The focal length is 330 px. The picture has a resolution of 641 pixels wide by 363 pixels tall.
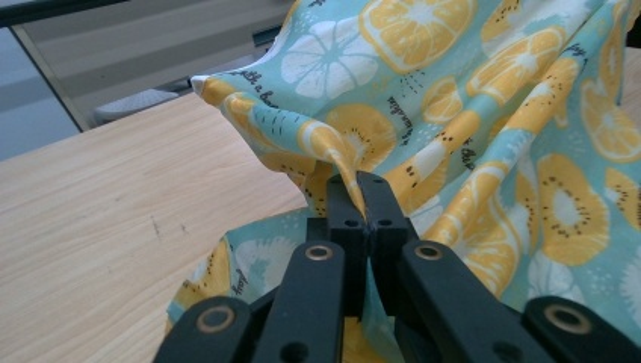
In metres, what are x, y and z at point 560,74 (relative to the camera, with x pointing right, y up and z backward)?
(0.108, 0.048, -0.147)

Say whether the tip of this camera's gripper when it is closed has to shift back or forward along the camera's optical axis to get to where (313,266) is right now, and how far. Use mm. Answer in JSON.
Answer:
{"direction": "back", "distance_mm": 46}

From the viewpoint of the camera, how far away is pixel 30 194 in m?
0.36

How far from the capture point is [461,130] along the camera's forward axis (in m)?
0.15

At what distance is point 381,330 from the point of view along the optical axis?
0.265ft

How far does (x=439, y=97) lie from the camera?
0.17 metres

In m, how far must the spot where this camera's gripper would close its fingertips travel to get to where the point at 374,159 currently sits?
0.06

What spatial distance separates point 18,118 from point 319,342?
1.48 m

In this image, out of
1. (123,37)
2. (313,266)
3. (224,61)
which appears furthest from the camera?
(224,61)

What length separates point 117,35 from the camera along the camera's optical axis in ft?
3.92

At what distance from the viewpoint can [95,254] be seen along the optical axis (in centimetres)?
27.9

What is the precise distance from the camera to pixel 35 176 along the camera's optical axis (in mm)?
392

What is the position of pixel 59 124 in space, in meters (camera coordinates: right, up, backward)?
(-0.948, 0.207, -1.182)

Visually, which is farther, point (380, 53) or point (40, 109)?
point (40, 109)

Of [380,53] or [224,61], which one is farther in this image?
[224,61]

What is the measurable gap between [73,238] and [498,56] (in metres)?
0.36

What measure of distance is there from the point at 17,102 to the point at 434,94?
1424 millimetres

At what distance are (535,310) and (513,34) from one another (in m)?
0.16

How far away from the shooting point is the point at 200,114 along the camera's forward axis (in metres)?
0.47

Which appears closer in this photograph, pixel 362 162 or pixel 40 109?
pixel 362 162

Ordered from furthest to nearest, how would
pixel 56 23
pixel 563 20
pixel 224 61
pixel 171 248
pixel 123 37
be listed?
pixel 224 61 > pixel 123 37 > pixel 56 23 > pixel 171 248 > pixel 563 20

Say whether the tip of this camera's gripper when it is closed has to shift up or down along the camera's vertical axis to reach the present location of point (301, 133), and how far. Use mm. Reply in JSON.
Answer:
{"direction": "up", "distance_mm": 23}

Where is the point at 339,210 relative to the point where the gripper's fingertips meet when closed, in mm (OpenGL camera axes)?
(-5, 0, 25)

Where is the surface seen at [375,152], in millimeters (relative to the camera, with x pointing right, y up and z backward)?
(27, 15, -164)

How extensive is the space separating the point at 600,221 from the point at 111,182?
1.376 feet

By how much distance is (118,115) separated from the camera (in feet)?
5.75

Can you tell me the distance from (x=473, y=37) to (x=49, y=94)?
1.42m
